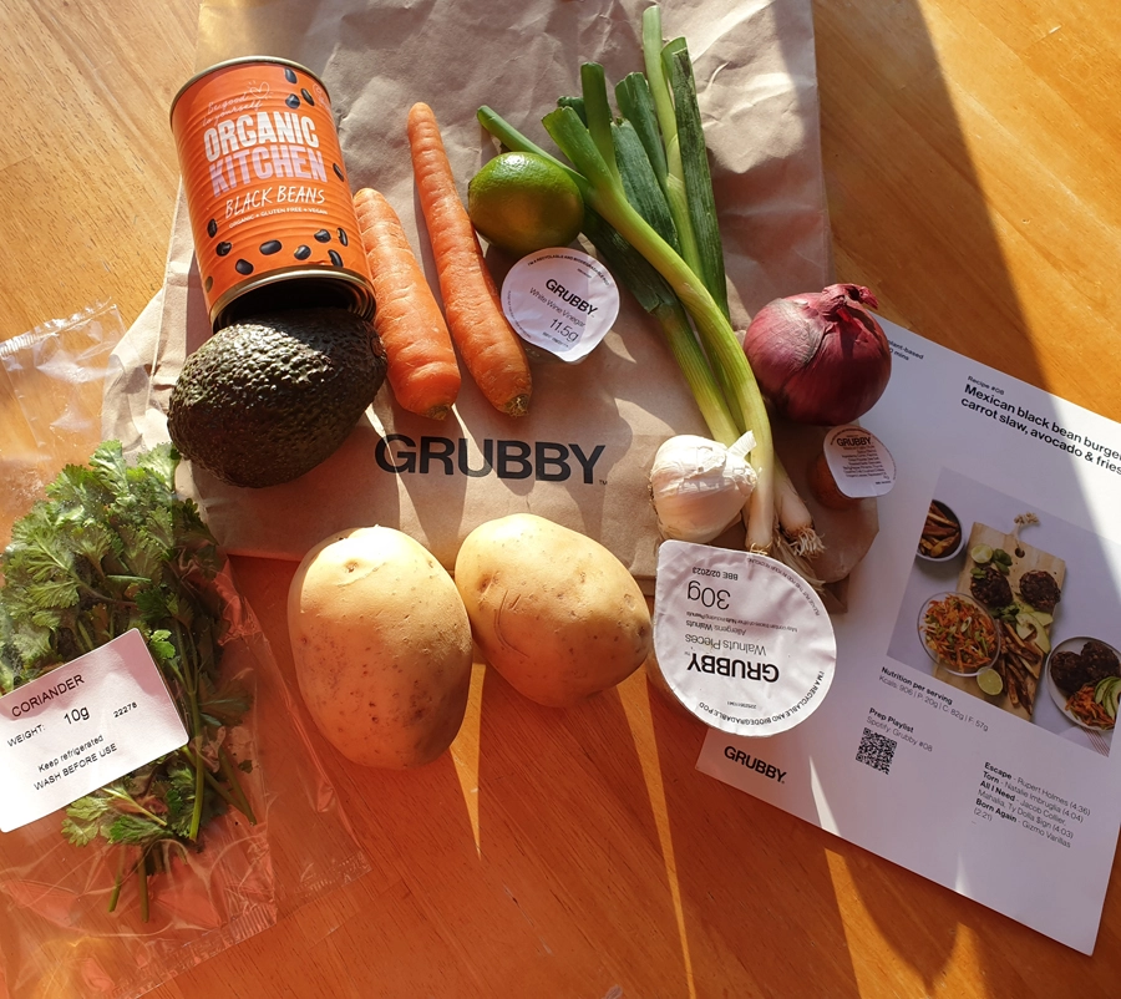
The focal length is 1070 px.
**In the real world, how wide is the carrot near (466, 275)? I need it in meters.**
0.023 m

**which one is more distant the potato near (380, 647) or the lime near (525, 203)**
the lime

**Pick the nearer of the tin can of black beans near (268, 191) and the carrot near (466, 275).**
the tin can of black beans

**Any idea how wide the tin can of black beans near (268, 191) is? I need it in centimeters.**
6.8 cm

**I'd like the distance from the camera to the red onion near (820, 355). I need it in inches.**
19.3 in

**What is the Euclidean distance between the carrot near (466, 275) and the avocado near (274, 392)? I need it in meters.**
0.132 m

